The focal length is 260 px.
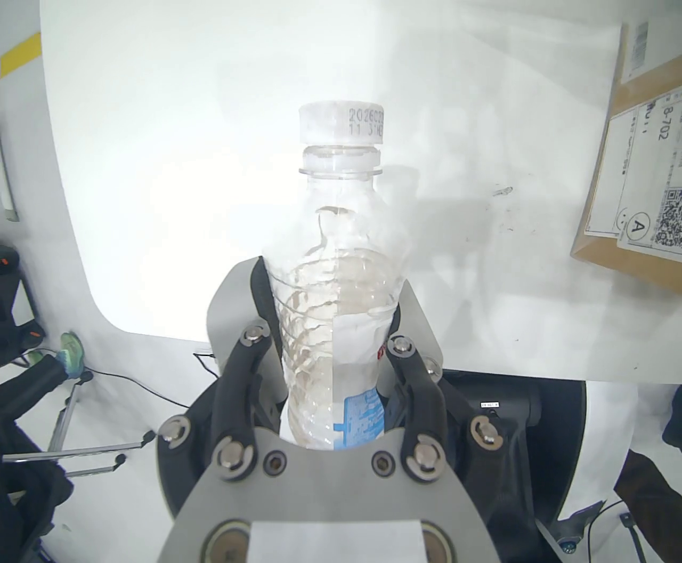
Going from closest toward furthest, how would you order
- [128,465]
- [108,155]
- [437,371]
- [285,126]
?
[437,371], [285,126], [108,155], [128,465]

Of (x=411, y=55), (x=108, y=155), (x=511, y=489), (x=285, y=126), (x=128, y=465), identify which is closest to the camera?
(x=411, y=55)

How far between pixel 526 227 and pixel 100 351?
172.3cm

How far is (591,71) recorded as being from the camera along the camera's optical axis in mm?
140

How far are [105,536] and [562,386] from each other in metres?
3.44

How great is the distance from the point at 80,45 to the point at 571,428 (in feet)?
3.04

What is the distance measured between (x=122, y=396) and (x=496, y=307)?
176.4cm

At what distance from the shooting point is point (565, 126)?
15.5 cm

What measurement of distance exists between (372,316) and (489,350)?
0.555 feet

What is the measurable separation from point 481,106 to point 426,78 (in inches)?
1.63

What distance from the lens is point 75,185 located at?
0.26 m

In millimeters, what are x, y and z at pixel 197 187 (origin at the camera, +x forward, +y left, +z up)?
(225, 121, 87)

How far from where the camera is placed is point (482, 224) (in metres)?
0.18

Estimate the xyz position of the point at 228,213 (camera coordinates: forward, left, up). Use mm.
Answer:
(226, 93, 63)

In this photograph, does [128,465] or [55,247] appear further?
[128,465]

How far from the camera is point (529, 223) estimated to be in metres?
0.18

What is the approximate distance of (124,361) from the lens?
120.6 centimetres

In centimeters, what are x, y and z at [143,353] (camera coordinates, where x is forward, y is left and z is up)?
(116.1, 88.8, -32.8)

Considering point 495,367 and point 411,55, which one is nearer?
point 411,55

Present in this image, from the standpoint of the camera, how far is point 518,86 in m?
0.15

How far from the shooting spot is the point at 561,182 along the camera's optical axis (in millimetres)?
165

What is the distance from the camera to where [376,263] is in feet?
0.29

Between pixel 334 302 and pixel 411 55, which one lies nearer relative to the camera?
pixel 334 302
